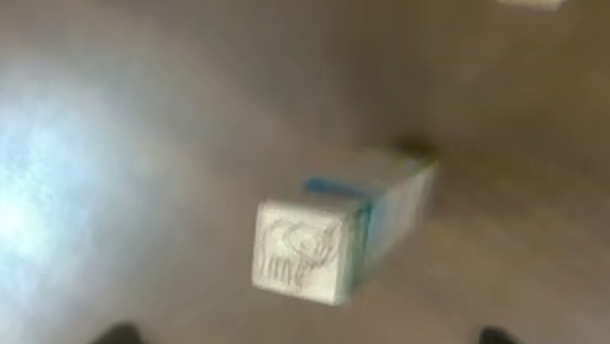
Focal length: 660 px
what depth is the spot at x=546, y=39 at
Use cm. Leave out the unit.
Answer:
28.2
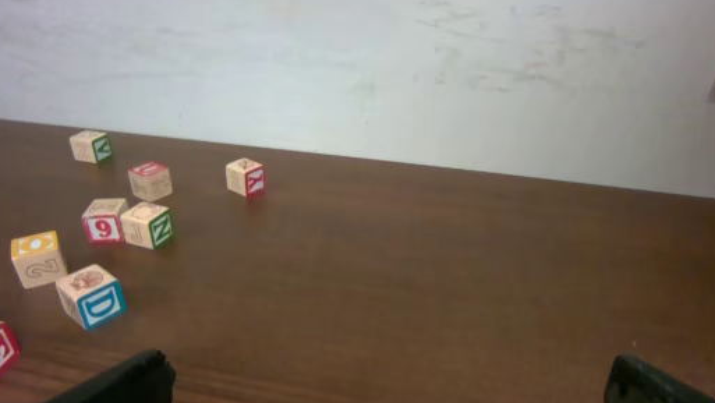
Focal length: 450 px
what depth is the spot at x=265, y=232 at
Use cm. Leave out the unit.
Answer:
46.0
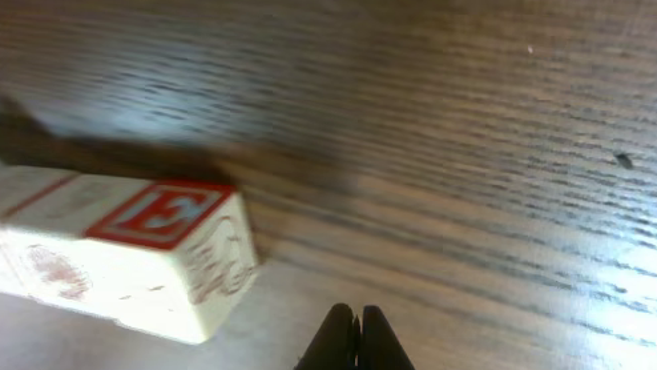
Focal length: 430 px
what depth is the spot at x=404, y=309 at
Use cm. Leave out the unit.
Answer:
12.4
